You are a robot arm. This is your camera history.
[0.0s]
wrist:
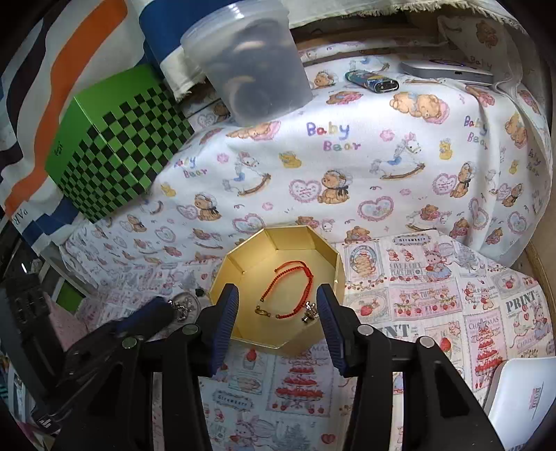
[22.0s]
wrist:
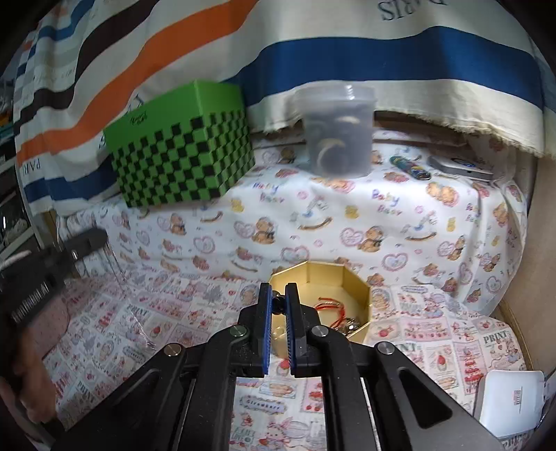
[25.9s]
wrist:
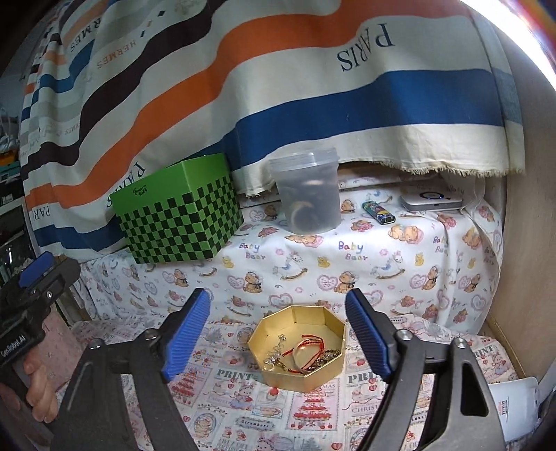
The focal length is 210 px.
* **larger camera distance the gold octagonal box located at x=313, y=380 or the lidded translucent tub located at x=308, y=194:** lidded translucent tub
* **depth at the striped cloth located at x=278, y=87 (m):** 0.23
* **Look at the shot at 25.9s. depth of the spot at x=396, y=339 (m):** 0.07
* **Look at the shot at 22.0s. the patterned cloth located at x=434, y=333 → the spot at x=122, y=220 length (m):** 0.50
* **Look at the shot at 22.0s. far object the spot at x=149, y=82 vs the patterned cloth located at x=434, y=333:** spot at x=149, y=82
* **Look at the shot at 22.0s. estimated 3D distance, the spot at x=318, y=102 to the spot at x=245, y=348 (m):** 0.22
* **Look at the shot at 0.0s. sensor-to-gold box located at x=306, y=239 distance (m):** 0.22
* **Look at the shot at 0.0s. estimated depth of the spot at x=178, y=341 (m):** 0.07
